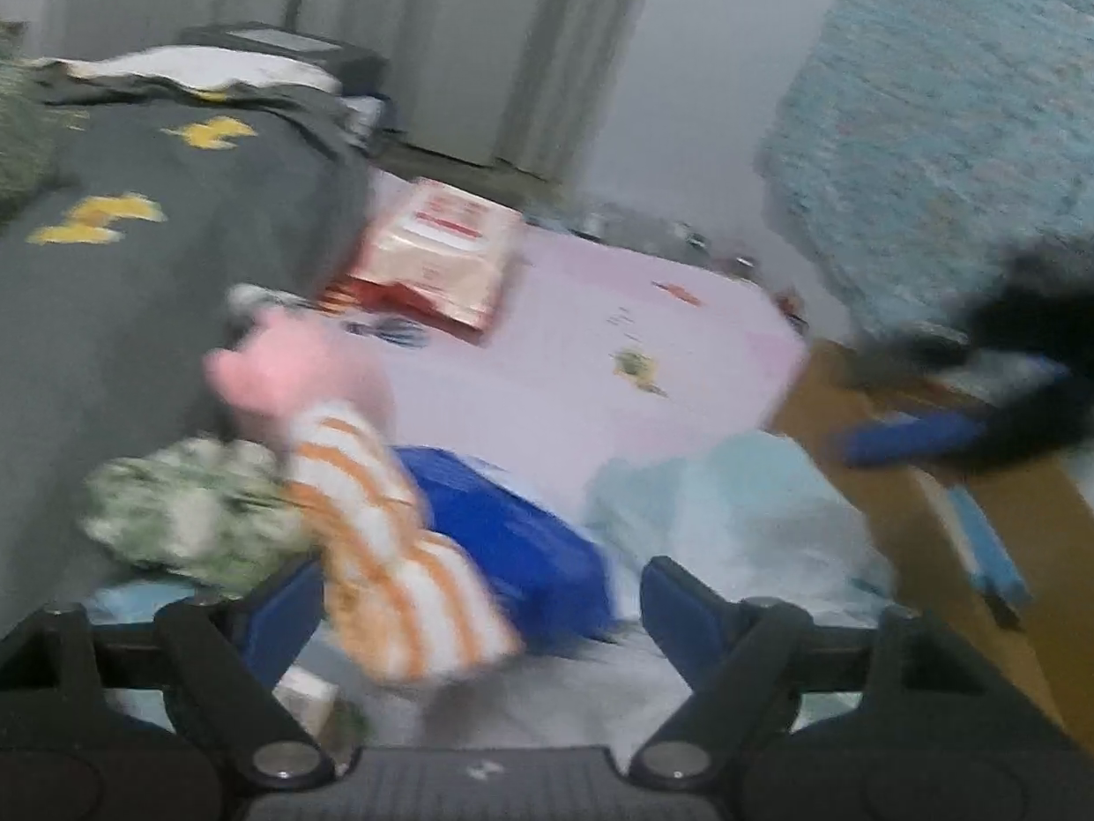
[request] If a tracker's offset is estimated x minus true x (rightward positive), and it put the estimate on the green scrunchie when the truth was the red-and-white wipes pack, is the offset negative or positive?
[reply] negative
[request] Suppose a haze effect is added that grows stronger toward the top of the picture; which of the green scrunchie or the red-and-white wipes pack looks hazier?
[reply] the red-and-white wipes pack
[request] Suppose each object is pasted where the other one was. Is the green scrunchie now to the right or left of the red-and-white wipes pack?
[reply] right
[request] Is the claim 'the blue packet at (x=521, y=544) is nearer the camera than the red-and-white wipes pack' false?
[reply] no
